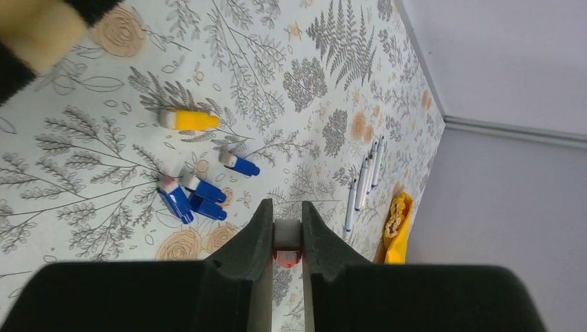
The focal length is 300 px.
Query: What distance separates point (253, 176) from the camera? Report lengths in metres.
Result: 0.279 m
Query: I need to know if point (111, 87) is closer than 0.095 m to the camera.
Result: no
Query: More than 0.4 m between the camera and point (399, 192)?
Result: yes
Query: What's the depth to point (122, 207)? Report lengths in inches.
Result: 7.5 in
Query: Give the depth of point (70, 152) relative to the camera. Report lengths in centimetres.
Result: 16.1 cm
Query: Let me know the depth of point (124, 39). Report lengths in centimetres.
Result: 16.8 cm
